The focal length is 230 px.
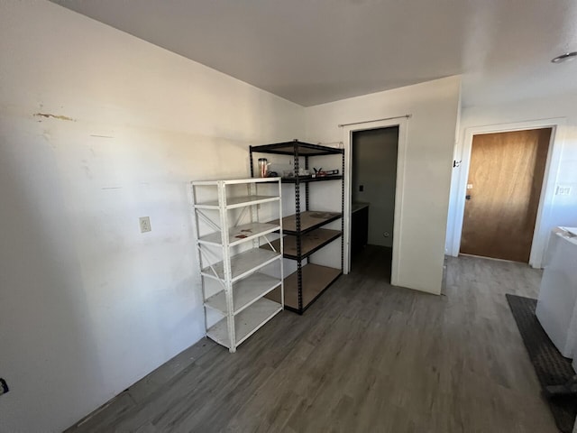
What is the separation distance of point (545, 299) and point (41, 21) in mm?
4031

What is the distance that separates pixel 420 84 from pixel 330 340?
2.68 m

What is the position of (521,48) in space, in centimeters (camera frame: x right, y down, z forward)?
(171, -124, 169)

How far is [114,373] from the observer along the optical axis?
152 cm

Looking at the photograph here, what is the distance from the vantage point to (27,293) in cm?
119

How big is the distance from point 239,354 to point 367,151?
12.7 feet

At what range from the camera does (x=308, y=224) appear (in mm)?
2650

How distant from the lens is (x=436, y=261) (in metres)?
2.59

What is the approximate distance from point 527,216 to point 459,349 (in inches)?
113

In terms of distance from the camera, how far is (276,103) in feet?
8.82

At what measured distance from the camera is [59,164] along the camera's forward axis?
4.07 ft

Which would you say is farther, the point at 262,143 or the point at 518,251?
the point at 518,251

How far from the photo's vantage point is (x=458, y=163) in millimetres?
3531

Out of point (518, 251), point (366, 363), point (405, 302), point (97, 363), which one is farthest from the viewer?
point (518, 251)

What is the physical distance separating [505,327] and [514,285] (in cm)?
113

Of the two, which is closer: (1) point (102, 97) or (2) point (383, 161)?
(1) point (102, 97)

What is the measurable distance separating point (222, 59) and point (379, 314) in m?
2.70

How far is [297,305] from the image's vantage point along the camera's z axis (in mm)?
2438

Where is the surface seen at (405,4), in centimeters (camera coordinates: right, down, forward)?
(63, -113, 123)

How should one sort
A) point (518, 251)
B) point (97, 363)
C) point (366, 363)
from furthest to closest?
point (518, 251)
point (366, 363)
point (97, 363)

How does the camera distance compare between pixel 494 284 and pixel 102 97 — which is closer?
pixel 102 97

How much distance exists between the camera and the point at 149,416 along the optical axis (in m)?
1.41

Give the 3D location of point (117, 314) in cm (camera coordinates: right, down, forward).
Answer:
(-112, 64, 151)
